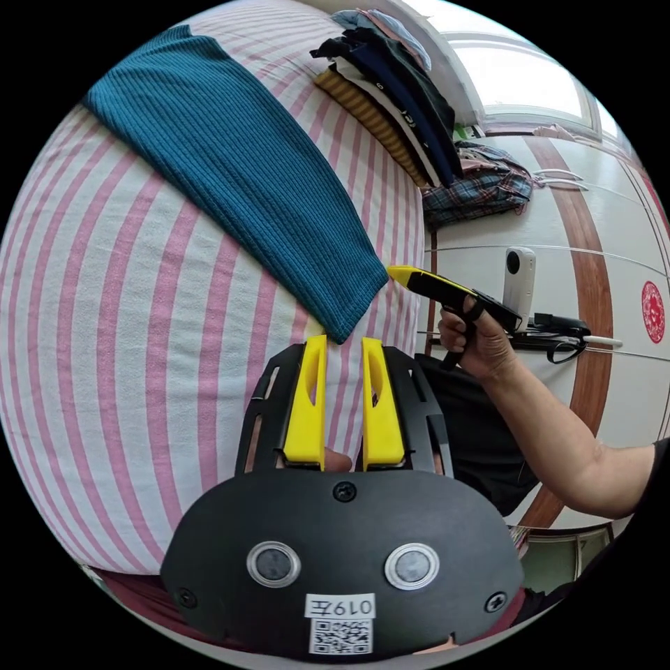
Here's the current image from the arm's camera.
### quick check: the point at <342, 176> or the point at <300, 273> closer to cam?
the point at <300, 273>

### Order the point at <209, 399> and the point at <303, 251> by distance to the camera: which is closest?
the point at <209, 399>

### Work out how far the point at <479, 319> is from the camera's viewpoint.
21.6 cm

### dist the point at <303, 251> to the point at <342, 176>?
13.0 cm

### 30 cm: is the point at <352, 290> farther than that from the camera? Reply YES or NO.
NO

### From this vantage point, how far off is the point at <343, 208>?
19.8 cm

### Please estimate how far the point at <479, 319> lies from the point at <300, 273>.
22.4 cm

